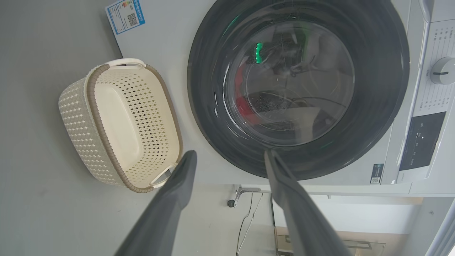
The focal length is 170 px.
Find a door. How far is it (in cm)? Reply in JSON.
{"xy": [373, 106], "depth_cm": 36.1}
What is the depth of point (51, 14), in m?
0.376
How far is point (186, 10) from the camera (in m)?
0.381
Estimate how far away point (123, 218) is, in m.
0.497
